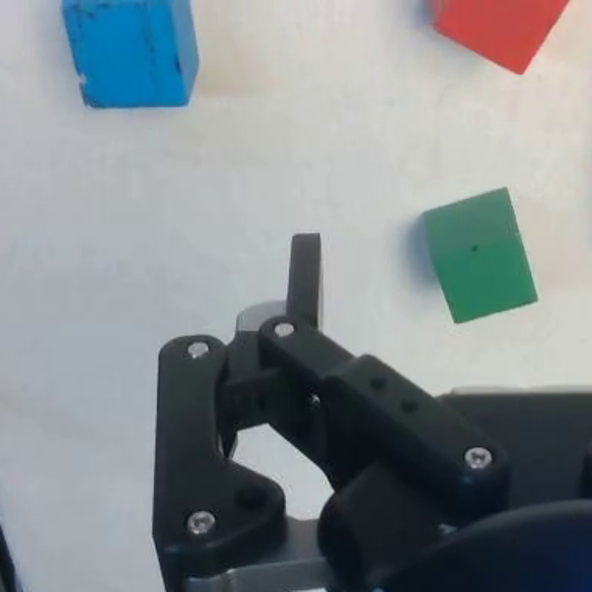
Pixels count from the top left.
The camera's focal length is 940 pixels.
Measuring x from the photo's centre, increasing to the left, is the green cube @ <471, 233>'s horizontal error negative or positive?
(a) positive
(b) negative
b
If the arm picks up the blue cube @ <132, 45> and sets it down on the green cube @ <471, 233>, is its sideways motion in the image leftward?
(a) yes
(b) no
b
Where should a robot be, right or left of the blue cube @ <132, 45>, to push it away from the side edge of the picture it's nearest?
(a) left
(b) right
a
